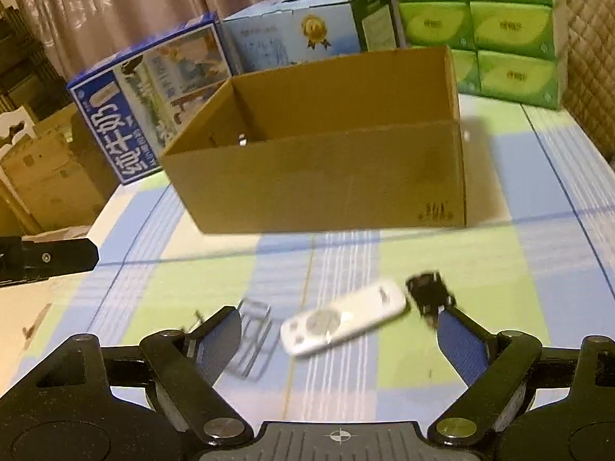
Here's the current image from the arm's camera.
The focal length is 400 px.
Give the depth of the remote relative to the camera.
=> Roughly 13 in
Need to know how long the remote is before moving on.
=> Roughly 5 in
